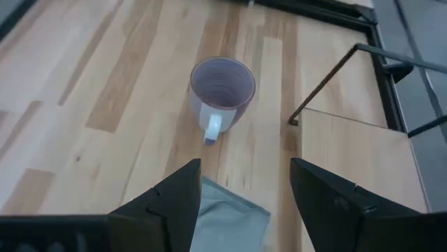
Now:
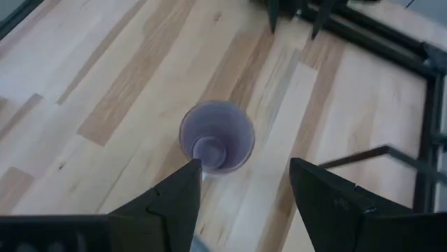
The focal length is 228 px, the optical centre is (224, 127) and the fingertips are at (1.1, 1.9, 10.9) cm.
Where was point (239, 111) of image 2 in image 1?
[235, 62]
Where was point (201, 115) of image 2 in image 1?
[204, 73]
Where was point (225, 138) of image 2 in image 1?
[227, 93]
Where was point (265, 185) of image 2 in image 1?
[268, 134]
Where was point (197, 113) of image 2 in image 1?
[200, 71]
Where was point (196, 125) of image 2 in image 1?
[202, 84]
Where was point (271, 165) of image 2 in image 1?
[268, 117]
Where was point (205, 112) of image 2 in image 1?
[206, 69]
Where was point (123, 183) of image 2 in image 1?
[142, 160]
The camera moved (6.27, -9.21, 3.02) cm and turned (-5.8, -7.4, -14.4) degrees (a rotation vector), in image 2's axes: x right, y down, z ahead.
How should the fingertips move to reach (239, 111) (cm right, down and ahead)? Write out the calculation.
In image 1: (235, 62)
Lens distortion: small
Without the rotation = (235, 62) rotated by (5.8, 7.4, 14.4) degrees = (285, 44)
Shift in y = 44 - 111 = -67 px
Pixels from centre = 44 - 127 = -83 px
Depth = (focal length · move down - pixels from centre · move ahead) / shift = (228 · (-9.21) - (-83) · 3.02) / (-67) = (-2099.88 - (-250.66)) / (-67) = -1849.22 / (-67) = 27.6 cm
Right of the camera = (x - centre x) · depth / focal length = (239 - 224) · 27.6 / 228 = 1.8 cm
Down from the camera = (y - centre y) · depth / focal length = (111 - 127) · 27.6 / 228 = -1.9 cm
From the fingertips = (right, down, depth) - fingertips = (1.8, -1.9, 27.6) - (1.1, 1.9, 10.9) = (0.7, -3.8, 16.7) cm
Between the fingers? no
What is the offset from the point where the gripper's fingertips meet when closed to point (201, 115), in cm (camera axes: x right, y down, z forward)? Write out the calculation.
In image 1: (204, 73)
Lens distortion: small
Without the rotation = (204, 73) rotated by (5.8, 7.4, 14.4) degrees = (251, 48)
Shift in y = 48 - 115 = -67 px
Pixels from centre = 48 - 127 = -79 px
Depth = (focal length · move down - pixels from centre · move ahead) / shift = (228 · (-9.21) - (-79) · 3.02) / (-67) = (-2099.88 - (-238.58)) / (-67) = -1861.3 / (-67) = 27.8 cm
Right of the camera = (x - centre x) · depth / focal length = (201 - 224) · 27.8 / 228 = -2.8 cm
Down from the camera = (y - centre y) · depth / focal length = (115 - 127) · 27.8 / 228 = -1.5 cm
From the fingertips = (right, down, depth) - fingertips = (-2.8, -1.5, 27.8) - (1.1, 1.9, 10.9) = (-3.9, -3.4, 16.9) cm
Between the fingers? no
